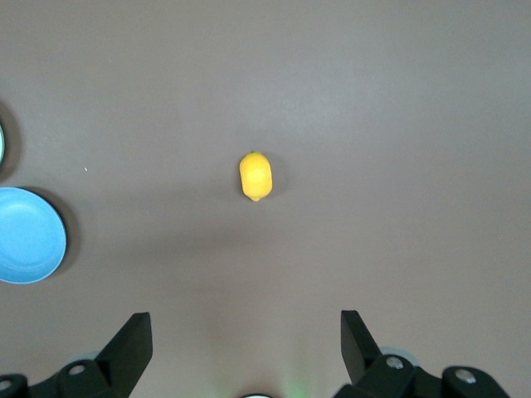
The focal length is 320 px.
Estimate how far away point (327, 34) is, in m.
0.582
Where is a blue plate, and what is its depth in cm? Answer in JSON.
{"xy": [31, 228], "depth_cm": 64.5}
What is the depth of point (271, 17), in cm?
57.6
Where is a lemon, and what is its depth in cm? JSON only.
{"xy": [255, 167], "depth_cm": 57.8}
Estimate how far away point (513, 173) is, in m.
0.632
